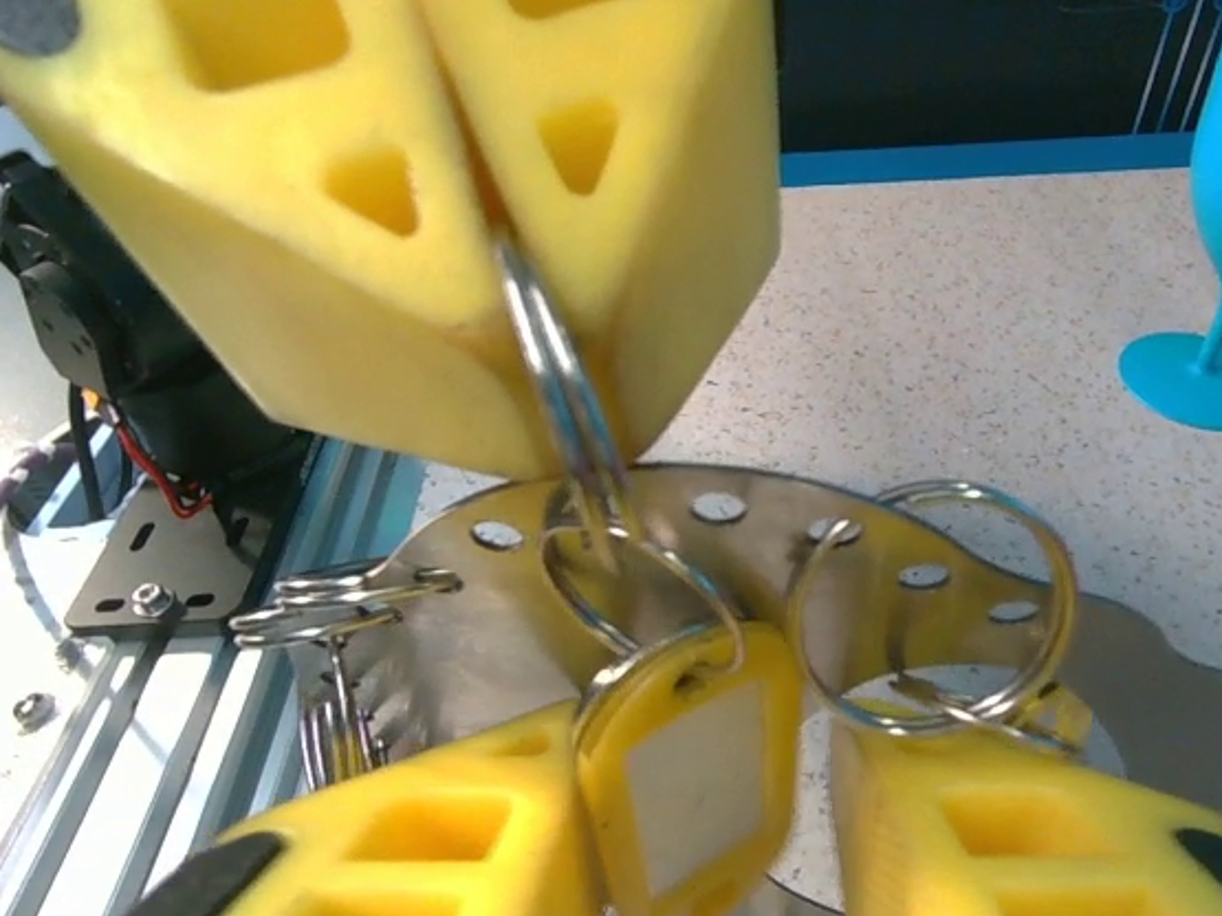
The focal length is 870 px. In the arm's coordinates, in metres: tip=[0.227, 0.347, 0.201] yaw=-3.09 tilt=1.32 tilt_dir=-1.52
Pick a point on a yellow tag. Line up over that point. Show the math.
Yellow tag: at (688, 778)
Going straight down, the gripper lands at: (720, 742)
Error right in the image ≈ -0.003 m
Error up in the image ≈ -0.008 m
Image right, in the arm's axes = (cos(yaw), sin(yaw)) = (cos(-3.09), sin(-3.09)) = (-0.999, -0.052)
Image up, in the arm's axes = (-sin(yaw), cos(yaw)) = (0.052, -0.999)
Move = error right × image right + error up × image up = -0.003 × (-0.999, -0.052) + (-0.008) × (0.052, -0.999) = (0.003, 0.008) m
Target = tip + move = (0.227, 0.347) + (0.003, 0.008) = (0.230, 0.355) m
Distance to move = √(0.003² + 0.008²) = 0.009 m
Lined up to begin with (within 0.02 m)? 0.009 < 0.02, so yes
